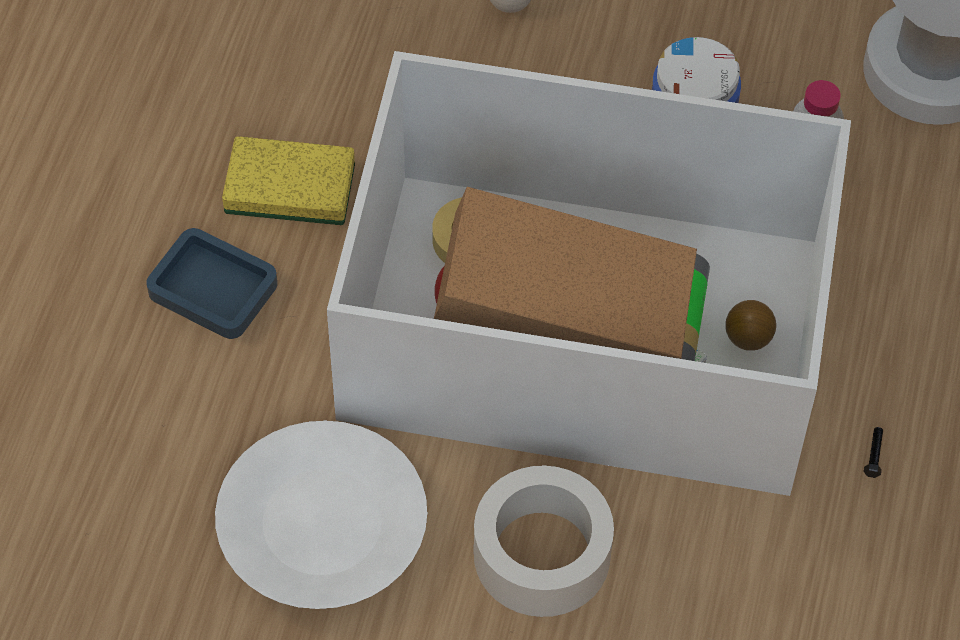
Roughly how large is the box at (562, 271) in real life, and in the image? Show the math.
True size ≈ 19.8 cm
Endpoints: (447, 252), (690, 292)
Size in the image = √((690 - 447)² + (292 - 252)²) = 246 px
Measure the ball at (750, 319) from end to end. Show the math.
True size ≈ 4.2 cm
Endpoints: (750, 300), (750, 350)
Size in the image = 350 - 300 = 50 px
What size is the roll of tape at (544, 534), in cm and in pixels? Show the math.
True size ≈ 11.9 cm
Endpoints: (544, 466), (544, 616)
Size in the image = 616 - 466 = 150 px
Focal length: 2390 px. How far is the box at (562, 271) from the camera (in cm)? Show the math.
Depth = focal length × true size / size in the image = 2390 × 19.8 / 246 = 192.4 cm
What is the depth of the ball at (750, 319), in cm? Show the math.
Depth = focal length × true size / size in the image = 2390 × 4.2 / 50 = 200.8 cm
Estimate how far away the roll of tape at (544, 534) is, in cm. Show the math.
Depth = focal length × true size / size in the image = 2390 × 11.9 / 150 = 189.6 cm
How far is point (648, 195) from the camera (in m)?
2.074
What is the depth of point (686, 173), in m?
2.037
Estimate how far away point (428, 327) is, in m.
1.839
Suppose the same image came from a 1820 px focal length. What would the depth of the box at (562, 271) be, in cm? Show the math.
Depth = focal length × true size / size in the image = 1820 × 19.8 / 246 = 146.5 cm
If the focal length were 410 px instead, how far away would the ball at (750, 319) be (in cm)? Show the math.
Depth = focal length × true size / size in the image = 410 × 4.2 / 50 = 34.4 cm
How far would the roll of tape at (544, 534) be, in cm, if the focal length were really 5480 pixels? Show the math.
Depth = focal length × true size / size in the image = 5480 × 11.9 / 150 = 434.7 cm
